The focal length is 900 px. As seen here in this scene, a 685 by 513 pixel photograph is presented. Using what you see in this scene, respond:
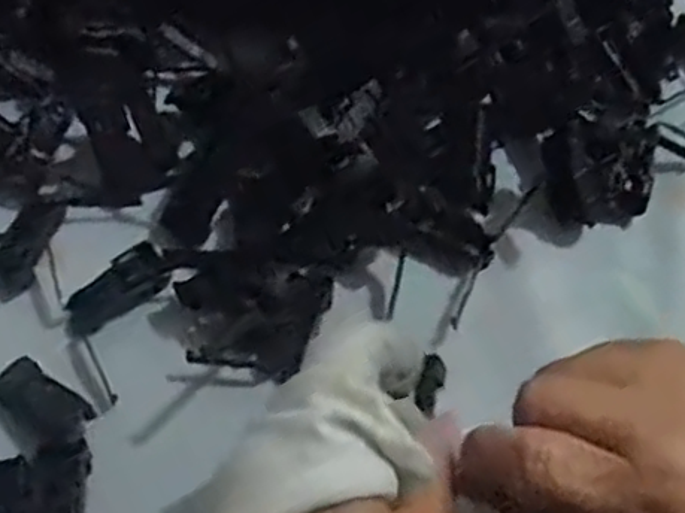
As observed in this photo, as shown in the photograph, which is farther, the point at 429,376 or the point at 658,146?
the point at 658,146

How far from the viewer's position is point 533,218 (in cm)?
41.4

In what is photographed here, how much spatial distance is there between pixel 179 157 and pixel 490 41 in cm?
15.8

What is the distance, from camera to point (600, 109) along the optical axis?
426 millimetres

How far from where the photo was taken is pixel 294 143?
423 mm

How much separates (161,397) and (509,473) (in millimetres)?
168

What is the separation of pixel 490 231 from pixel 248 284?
112 mm

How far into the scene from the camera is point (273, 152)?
42.5 centimetres

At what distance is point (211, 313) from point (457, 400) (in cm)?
11.4

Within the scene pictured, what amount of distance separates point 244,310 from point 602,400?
177 millimetres

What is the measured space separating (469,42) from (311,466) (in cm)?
23.4

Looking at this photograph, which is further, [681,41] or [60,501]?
[681,41]

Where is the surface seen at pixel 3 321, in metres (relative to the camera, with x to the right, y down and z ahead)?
(-0.150, 0.029, 0.402)

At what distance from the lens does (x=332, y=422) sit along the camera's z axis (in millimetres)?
257

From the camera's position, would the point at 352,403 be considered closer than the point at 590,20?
Yes

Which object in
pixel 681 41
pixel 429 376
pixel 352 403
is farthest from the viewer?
pixel 681 41

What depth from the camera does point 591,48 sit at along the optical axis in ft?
1.43

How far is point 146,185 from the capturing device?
43.0 centimetres

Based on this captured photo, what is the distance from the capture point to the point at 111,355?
38.6 centimetres

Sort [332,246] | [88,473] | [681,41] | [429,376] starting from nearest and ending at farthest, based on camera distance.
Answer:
[429,376] → [88,473] → [332,246] → [681,41]

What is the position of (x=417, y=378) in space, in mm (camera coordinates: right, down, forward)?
(27, 43, 318)

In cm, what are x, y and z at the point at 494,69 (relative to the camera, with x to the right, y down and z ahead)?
(7.1, -8.8, 42.0)

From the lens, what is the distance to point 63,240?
1.359ft
